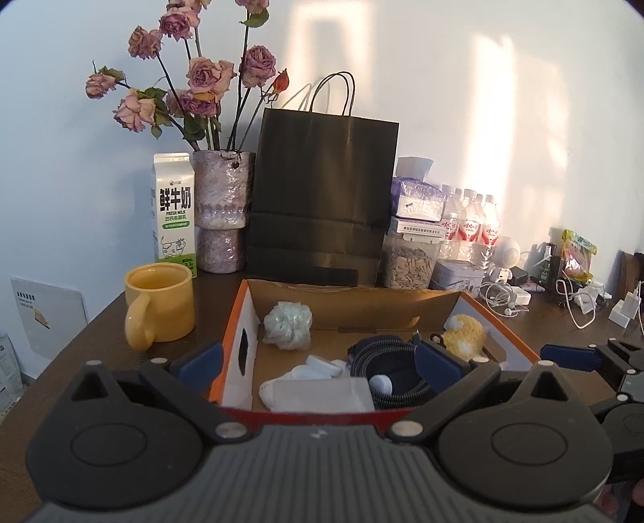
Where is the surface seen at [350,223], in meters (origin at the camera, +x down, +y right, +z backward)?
(-0.085, 0.057, -0.558)

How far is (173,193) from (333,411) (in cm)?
43.6

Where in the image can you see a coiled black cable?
(385,372)

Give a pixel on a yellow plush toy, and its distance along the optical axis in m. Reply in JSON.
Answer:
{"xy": [464, 334], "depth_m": 0.323}

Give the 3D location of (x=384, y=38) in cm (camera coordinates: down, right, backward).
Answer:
(-52.4, 14.7, -52.3)

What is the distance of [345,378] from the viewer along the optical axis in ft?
0.829

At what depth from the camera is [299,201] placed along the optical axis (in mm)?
544

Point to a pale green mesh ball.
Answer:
(287, 326)

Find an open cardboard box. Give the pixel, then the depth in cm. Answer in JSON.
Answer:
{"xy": [341, 297], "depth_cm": 40.9}

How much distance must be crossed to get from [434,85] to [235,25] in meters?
0.479

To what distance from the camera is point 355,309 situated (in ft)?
1.372

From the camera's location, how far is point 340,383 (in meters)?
0.246

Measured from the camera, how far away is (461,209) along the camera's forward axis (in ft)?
2.116

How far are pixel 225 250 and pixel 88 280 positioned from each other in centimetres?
50.8

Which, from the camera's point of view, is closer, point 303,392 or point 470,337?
point 303,392

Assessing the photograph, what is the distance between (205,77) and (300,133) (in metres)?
0.206

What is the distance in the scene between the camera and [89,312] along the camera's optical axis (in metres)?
0.719

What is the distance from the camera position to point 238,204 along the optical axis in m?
0.537

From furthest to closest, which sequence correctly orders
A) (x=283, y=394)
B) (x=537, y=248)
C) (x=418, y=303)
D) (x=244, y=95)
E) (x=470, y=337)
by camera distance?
1. (x=537, y=248)
2. (x=244, y=95)
3. (x=418, y=303)
4. (x=470, y=337)
5. (x=283, y=394)

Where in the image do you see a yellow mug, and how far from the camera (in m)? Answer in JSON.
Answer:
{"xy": [159, 308], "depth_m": 0.322}

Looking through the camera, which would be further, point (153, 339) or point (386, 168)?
point (386, 168)

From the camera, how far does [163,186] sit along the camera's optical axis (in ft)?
1.472

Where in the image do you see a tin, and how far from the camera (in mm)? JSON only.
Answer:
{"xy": [458, 275], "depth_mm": 575}
